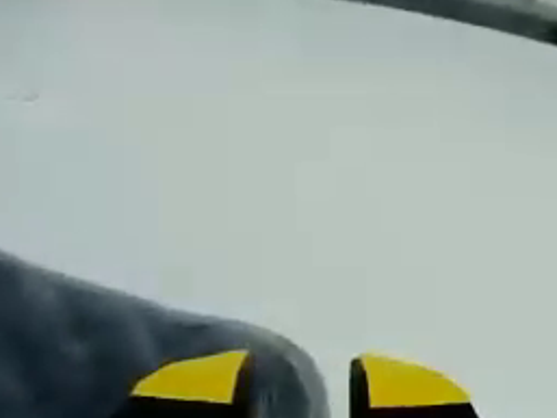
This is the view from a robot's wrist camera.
Hey, which is nearer the camera, pixel (48, 163) or pixel (300, 42)? -> Pretty sure it's pixel (48, 163).
Assess if pixel (92, 271) is at a larger distance from the camera than pixel (180, 50). True or false? -> False.
Pixel (200, 96) or pixel (135, 7): which one is farther away from the camera? -> Pixel (135, 7) is farther.
the depth at pixel (415, 198)? -> 11.2 inches, roughly.
How far is pixel (135, 7) from pixel (48, 163)? -> About 17.9 inches apart.
Pixel (300, 42) is how far from pixel (92, 271)? -> Roughly 16.6 inches in a straight line.
dist pixel (415, 198) to pixel (200, 96)? -> Best guess: 7.9 inches.
